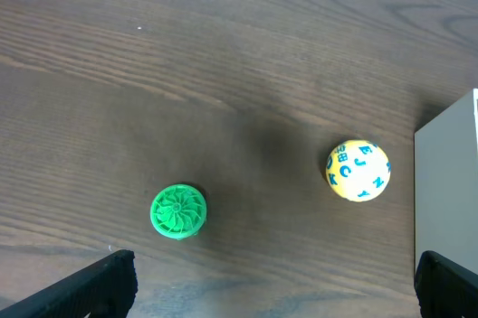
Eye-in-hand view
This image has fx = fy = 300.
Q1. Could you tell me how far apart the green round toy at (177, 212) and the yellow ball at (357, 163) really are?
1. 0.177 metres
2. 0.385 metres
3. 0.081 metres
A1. 1

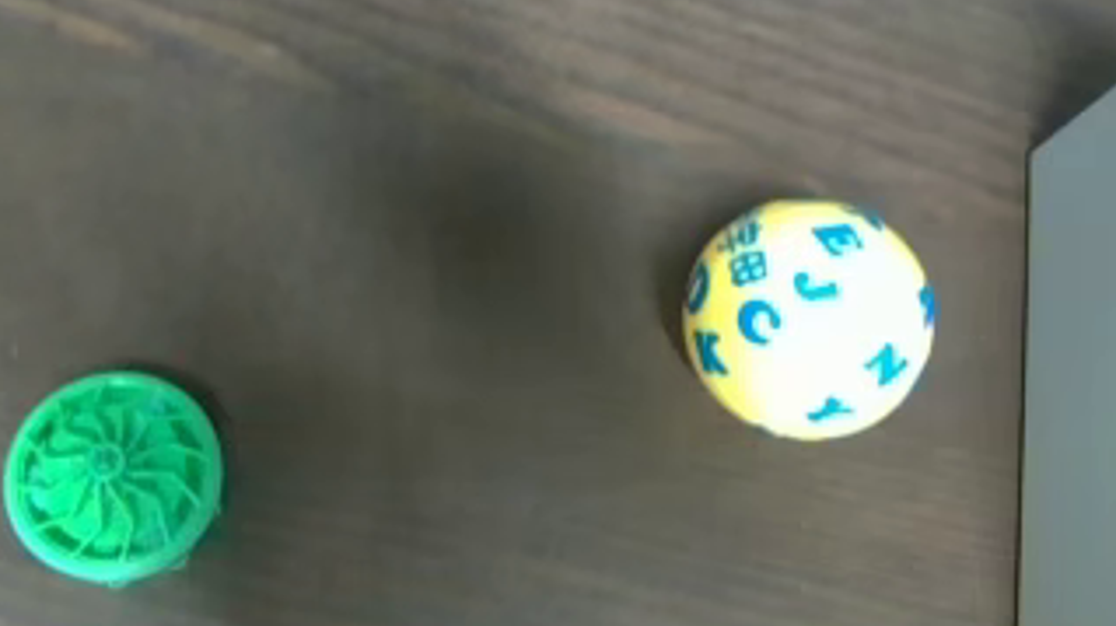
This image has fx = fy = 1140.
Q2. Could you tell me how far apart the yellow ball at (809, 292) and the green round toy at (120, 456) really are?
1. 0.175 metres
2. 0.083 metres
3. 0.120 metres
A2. 1

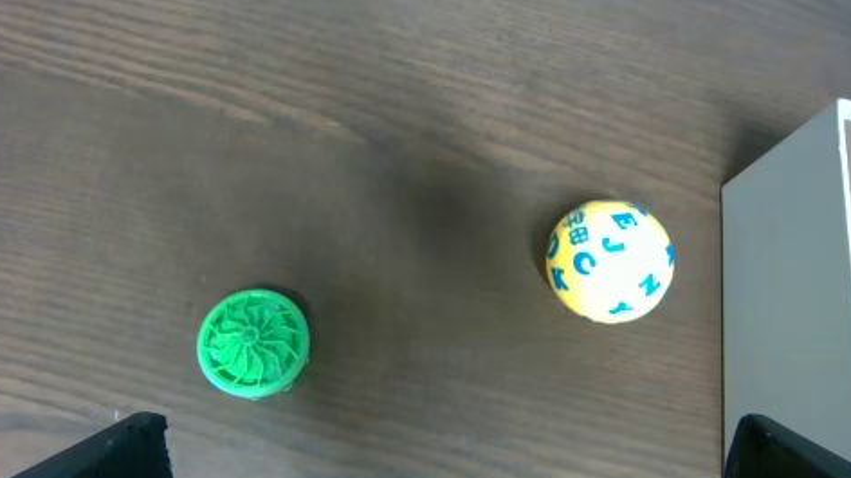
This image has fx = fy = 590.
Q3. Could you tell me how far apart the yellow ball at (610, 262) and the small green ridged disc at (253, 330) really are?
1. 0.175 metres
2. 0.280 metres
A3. 1

